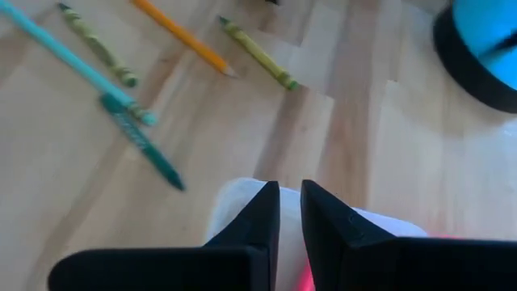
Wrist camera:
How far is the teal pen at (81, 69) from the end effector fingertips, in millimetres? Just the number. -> 176
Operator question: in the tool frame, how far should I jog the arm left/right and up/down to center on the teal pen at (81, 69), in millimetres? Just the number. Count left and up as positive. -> 140, 42
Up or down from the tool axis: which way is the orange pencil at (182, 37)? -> up
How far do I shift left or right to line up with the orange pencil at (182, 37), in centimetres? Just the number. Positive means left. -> 7.6
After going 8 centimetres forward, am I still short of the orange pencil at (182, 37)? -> Yes.
